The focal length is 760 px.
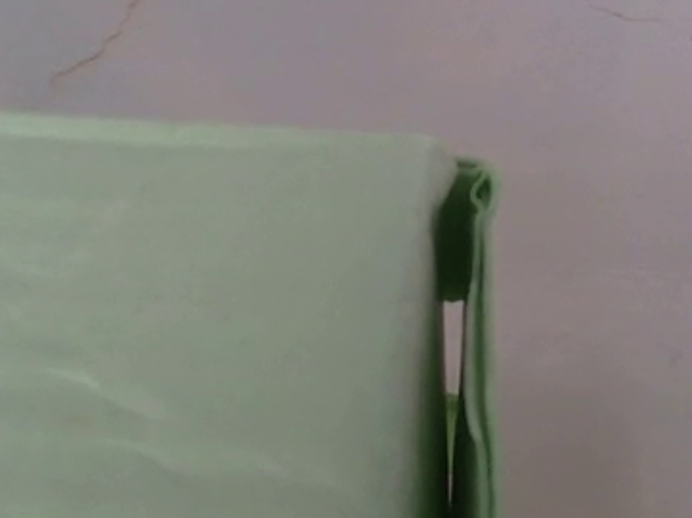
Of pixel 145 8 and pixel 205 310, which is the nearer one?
pixel 205 310

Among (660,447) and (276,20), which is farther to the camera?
(276,20)

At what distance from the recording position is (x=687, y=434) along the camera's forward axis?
0.123 metres

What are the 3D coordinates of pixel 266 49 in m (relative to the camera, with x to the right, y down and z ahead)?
(-0.016, -0.043, 0.161)

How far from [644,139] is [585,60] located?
0.019 metres

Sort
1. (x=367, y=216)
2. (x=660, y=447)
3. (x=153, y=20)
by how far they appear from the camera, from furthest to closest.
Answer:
(x=153, y=20), (x=367, y=216), (x=660, y=447)

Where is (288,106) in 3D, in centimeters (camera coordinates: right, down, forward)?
(-1.1, -3.0, 15.7)

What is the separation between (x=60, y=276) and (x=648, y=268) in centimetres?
11.5

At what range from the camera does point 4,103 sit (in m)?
0.174

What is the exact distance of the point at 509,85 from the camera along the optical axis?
0.146m

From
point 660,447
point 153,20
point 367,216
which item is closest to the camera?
point 660,447

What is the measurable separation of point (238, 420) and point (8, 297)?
57mm

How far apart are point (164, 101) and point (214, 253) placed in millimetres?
35

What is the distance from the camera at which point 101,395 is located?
0.148 meters

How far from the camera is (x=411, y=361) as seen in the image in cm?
13.7

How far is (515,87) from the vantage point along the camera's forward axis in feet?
0.477

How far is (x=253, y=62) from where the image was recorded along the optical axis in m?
0.161

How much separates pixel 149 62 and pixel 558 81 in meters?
0.085

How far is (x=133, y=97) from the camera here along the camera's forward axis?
0.167 metres

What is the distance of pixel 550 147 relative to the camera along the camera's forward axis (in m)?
0.141

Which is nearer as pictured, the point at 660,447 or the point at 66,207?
the point at 660,447

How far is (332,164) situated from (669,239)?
65 mm

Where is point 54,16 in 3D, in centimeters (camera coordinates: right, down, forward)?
(-6.2, -5.2, 17.6)
